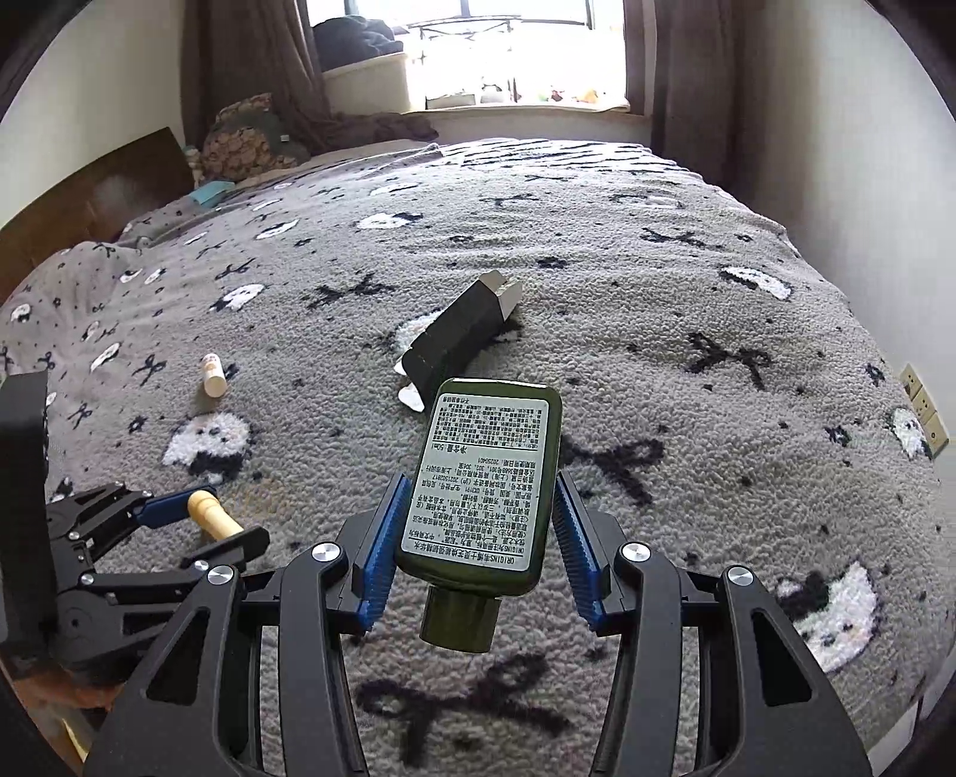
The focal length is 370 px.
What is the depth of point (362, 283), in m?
0.350
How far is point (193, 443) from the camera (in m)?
0.226
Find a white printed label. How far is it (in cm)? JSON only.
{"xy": [472, 511], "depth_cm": 9.6}
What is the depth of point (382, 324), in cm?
29.5
